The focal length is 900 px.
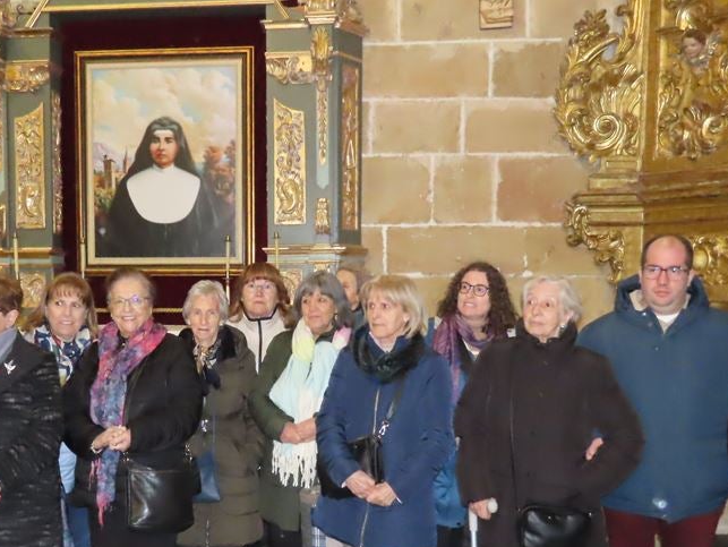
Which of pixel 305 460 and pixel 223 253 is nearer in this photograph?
pixel 305 460

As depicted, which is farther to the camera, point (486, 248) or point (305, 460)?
point (486, 248)

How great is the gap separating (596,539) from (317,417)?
1.02m

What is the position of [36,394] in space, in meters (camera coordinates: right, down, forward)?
(-1.14, 0.42, 3.01)

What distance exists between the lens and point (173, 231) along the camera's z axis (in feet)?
20.3

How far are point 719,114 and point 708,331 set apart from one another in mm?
2819

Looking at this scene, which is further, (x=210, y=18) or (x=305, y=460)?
(x=210, y=18)

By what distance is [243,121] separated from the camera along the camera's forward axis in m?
6.17

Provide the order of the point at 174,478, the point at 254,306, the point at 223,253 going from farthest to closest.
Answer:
the point at 223,253, the point at 254,306, the point at 174,478

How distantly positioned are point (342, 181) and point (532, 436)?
3.22 meters

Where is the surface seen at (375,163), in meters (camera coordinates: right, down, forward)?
(0.07, -0.77, 6.47)

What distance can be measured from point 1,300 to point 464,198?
400cm

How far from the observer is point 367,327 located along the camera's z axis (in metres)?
3.22

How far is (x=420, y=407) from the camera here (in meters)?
3.13

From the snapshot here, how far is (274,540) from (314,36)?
352 centimetres

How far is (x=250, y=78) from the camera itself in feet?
20.2

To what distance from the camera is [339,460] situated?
10.1 ft

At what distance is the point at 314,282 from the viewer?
3.54 m

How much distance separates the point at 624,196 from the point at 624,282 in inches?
113

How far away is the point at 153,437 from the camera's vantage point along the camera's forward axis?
3.05 metres

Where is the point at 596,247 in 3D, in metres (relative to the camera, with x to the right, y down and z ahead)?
(1.53, -0.16, 6.22)

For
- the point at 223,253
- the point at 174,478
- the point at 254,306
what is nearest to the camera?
the point at 174,478

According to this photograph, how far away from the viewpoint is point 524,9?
21.0ft
